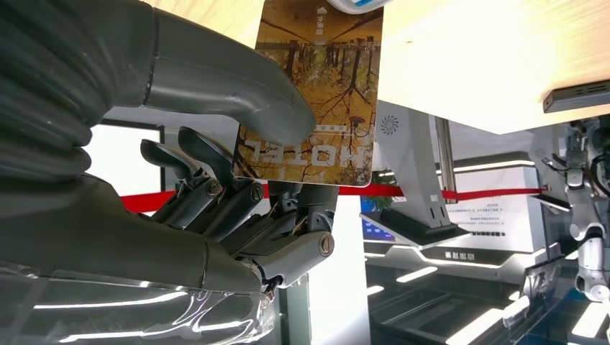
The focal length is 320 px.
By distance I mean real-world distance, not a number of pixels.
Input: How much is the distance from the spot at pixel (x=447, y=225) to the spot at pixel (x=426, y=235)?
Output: 0.5 ft
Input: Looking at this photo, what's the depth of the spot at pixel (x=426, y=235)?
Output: 4.2 ft
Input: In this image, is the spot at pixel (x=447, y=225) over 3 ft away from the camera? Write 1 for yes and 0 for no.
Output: 1
